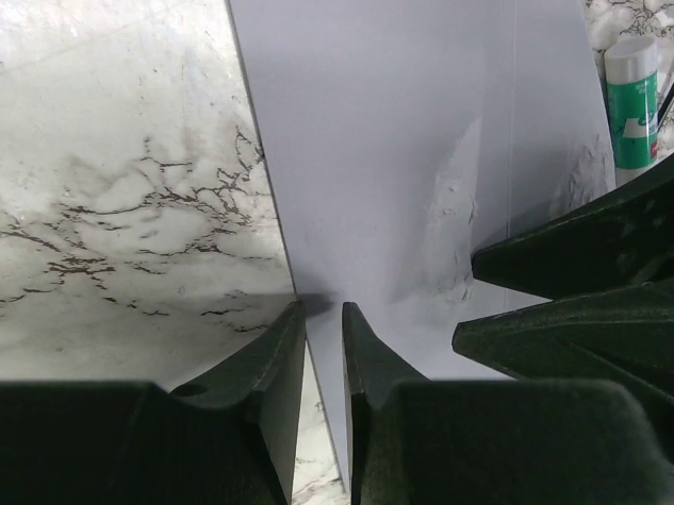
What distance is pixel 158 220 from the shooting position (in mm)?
119

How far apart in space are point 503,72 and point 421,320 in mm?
109

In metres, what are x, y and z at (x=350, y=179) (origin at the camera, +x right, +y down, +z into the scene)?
(0.005, -0.026, 0.146)

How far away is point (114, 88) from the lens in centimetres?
10.3

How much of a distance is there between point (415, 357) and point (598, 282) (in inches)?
3.35

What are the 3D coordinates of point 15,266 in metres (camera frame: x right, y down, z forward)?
(-0.081, 0.003, 0.105)

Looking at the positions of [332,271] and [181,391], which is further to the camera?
[332,271]

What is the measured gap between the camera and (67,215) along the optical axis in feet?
0.351

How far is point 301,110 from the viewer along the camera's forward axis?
129mm

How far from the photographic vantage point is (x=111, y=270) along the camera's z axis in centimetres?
11.7

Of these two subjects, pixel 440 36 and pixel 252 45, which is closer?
pixel 252 45

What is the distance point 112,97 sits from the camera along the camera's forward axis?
0.104m

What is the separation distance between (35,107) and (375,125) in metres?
0.096

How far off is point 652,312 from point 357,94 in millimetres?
108

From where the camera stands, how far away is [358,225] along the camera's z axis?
15.4 cm

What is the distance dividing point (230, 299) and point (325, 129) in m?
0.064

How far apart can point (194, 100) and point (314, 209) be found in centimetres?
5.0

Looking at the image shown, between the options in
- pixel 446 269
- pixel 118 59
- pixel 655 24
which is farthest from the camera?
pixel 655 24

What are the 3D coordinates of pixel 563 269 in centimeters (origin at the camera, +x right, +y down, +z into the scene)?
(9.7, 0.7, 17.6)

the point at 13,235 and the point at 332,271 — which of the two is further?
the point at 332,271

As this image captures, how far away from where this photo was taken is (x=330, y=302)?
159 millimetres

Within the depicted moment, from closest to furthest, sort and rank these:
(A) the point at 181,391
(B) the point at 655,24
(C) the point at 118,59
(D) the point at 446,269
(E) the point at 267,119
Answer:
(A) the point at 181,391 < (C) the point at 118,59 < (E) the point at 267,119 < (D) the point at 446,269 < (B) the point at 655,24

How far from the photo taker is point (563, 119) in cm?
19.2
